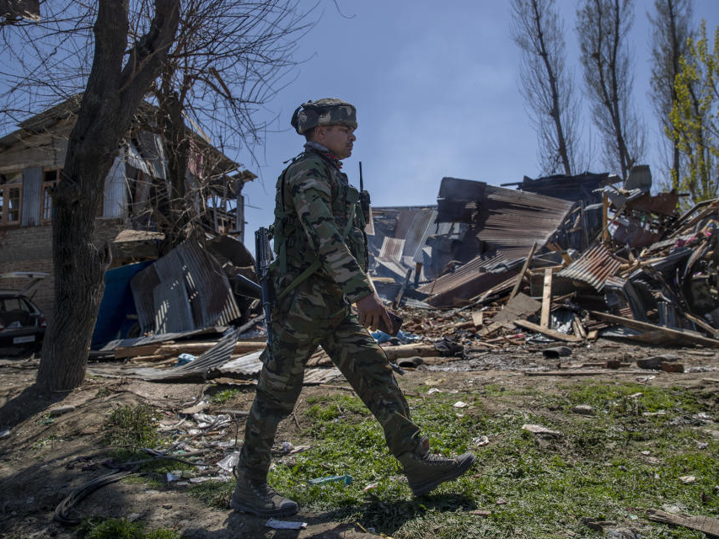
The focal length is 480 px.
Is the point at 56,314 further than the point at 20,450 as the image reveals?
Yes

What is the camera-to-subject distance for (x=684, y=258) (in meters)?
8.96

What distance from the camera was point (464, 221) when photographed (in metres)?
16.6

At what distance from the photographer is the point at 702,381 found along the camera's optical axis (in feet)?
13.7

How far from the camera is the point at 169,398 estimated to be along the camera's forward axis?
4751mm

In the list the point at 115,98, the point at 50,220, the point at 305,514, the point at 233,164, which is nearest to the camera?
the point at 305,514

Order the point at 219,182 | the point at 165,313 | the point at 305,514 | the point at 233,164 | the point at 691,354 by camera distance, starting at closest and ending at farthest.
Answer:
the point at 305,514
the point at 691,354
the point at 233,164
the point at 165,313
the point at 219,182

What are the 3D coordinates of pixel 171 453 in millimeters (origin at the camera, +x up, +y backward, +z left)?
(-1281, -3382, 1305)

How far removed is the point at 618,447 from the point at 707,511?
0.82 metres

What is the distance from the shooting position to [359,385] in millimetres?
2384

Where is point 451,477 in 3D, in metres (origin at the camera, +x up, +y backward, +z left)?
(-1.04, -2.37, -0.46)

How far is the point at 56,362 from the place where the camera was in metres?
4.51

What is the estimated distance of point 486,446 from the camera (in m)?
2.95

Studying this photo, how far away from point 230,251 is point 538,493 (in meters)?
10.0

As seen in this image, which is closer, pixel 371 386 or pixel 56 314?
pixel 371 386

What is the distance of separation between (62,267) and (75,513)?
279 cm

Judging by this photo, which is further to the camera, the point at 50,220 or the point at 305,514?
the point at 50,220

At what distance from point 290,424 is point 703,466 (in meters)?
2.71

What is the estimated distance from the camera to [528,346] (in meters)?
7.99

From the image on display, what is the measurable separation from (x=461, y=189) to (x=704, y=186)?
39.3ft

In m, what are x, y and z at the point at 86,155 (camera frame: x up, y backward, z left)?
(1.03, -4.39, 2.45)

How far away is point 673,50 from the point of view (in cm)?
2346

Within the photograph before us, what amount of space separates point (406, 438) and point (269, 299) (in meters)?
0.99
